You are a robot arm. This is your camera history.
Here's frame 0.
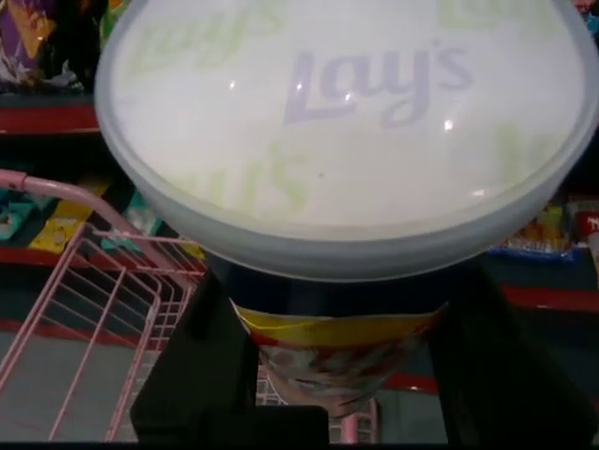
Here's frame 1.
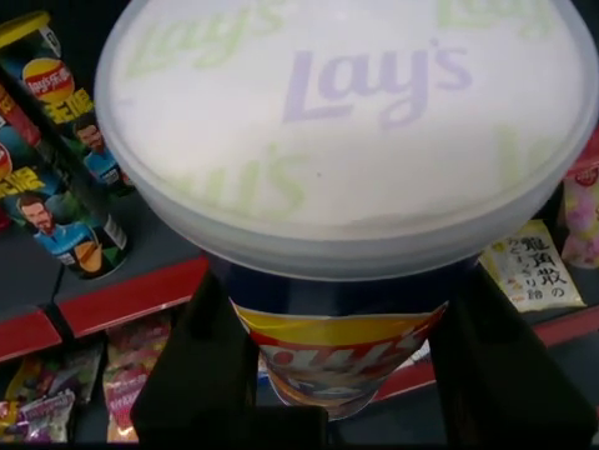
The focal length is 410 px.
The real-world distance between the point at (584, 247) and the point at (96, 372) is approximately 97.3 cm.
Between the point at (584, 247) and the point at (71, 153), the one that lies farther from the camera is the point at (584, 247).
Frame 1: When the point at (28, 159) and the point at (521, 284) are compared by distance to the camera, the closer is the point at (28, 159).
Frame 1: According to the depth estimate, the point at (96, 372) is 85.4 cm from the camera.
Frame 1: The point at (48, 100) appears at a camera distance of 42.9 cm.
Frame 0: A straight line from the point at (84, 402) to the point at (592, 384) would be 144.3 cm long.
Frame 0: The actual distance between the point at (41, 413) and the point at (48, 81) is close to 111.7 cm.
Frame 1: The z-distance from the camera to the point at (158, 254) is 42.1 cm.
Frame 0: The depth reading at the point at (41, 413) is 129.0 cm.
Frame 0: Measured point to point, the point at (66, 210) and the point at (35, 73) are 51.0 cm apart.
